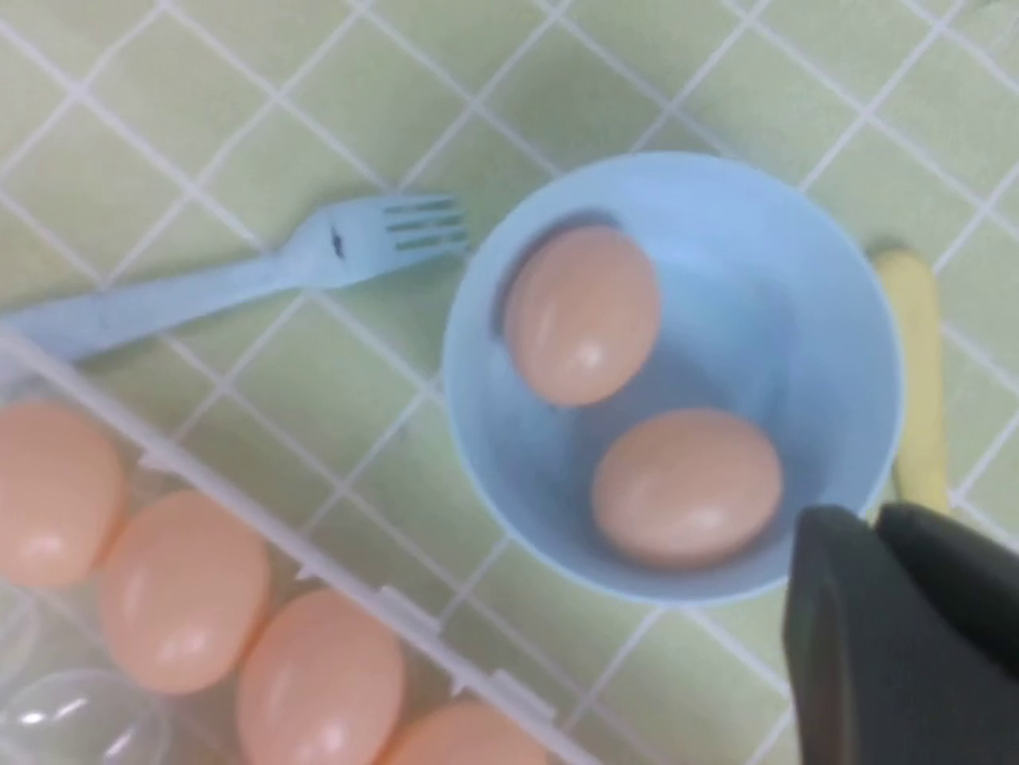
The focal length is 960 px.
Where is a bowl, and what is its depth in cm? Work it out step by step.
Location: (780, 338)
Endpoints: (502, 520), (840, 230)
Apparent size = sqrt((840 - 502)^2 + (520 - 230)^2) = 445 px
True size ≈ 12.4 cm
Depth = focal length * true size / apparent size = 960 * 12.4 / 445 = 26.8 cm
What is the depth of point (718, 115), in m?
0.32
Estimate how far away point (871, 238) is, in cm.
31.6
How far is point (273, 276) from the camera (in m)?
0.31
